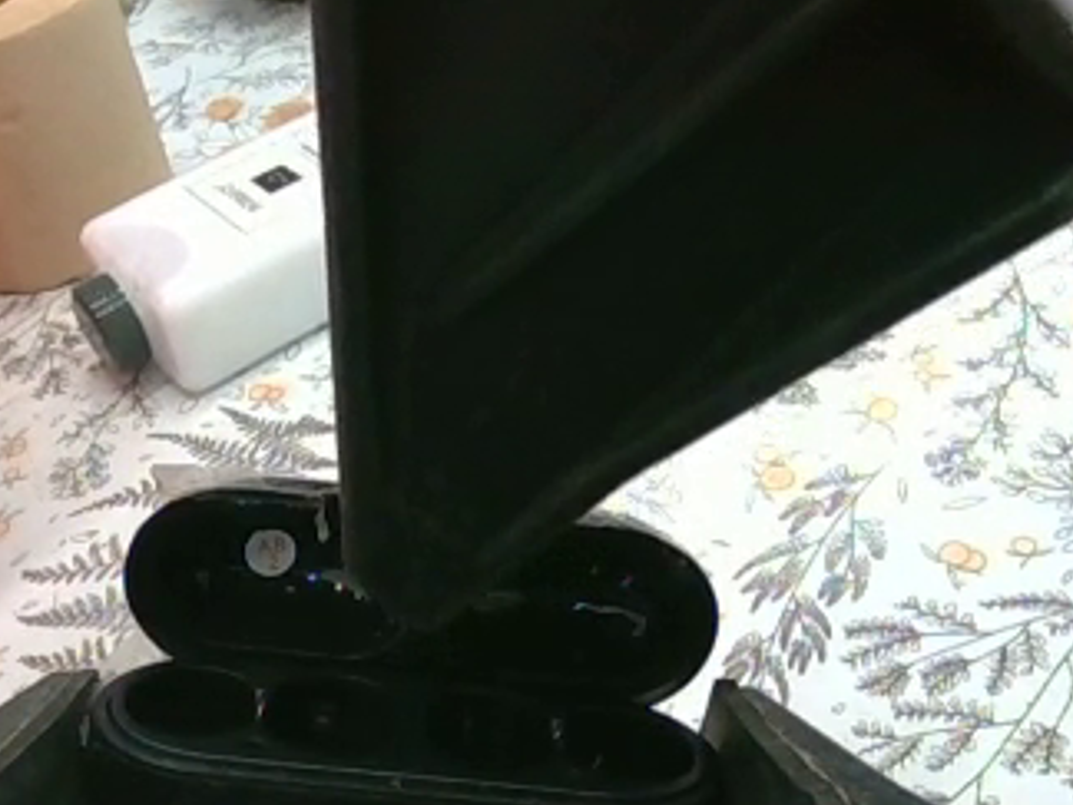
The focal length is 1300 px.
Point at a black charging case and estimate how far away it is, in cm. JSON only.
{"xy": [471, 783], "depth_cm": 12.8}
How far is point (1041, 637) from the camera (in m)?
0.36
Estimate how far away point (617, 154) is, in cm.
10.3
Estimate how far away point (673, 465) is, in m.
0.43
